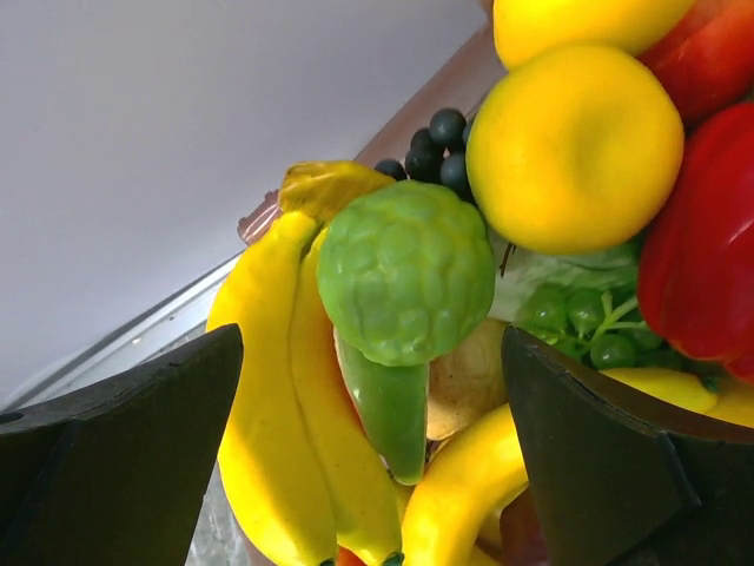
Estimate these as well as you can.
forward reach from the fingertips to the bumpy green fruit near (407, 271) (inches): 0.9
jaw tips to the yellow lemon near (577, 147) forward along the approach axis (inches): 1.9
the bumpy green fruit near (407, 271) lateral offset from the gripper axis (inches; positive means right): 0.5
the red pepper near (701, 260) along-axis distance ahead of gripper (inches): 0.7
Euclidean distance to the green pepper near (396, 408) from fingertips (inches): 2.7
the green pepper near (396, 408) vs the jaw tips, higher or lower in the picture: lower
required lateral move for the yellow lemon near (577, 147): right
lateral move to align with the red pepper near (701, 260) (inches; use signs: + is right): 4.2
